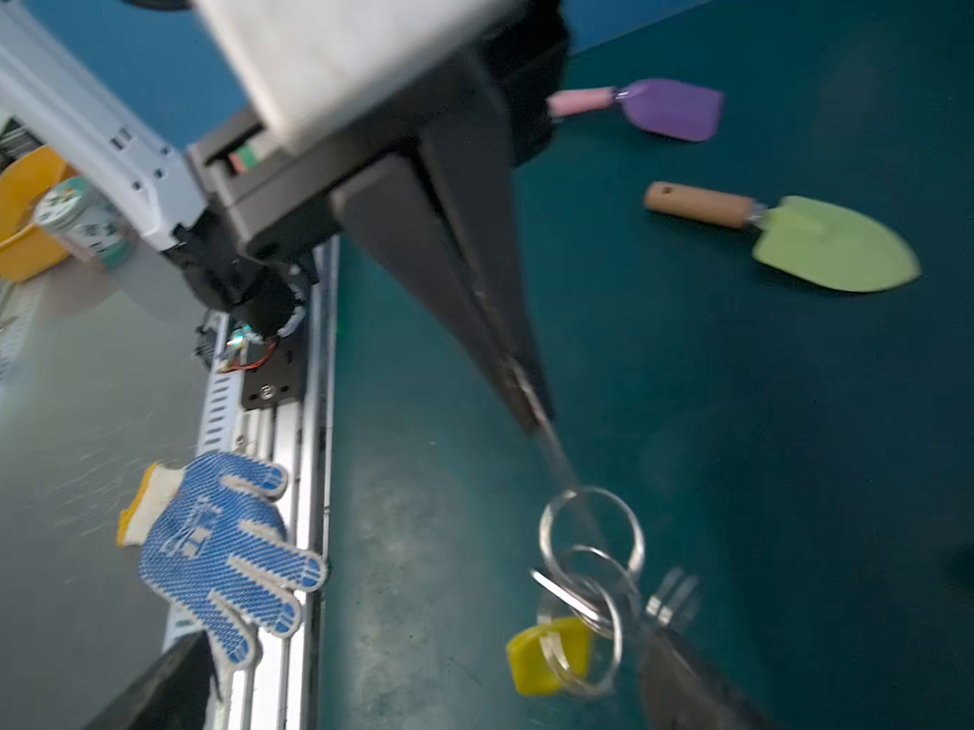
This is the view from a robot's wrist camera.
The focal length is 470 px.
Operator: Compute the lateral displacement of the wooden handle located at x=720, y=208 from the center of the fingertips. Answer in inches.
Robot: About 9.9 inches right, I think.
Operator: Compute the lateral displacement of the yellow-green shovel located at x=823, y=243 from the center of the fingertips. Answer in inches.
Robot: About 12.0 inches right, I think.
Operator: how far away is the yellow-green shovel from the camera in this shot
Answer in inches.
Robot: The camera is 13.8 inches from the yellow-green shovel.
Operator: What's the camera's distance to the wooden handle located at x=720, y=208 in inches?
Robot: Roughly 15.2 inches.
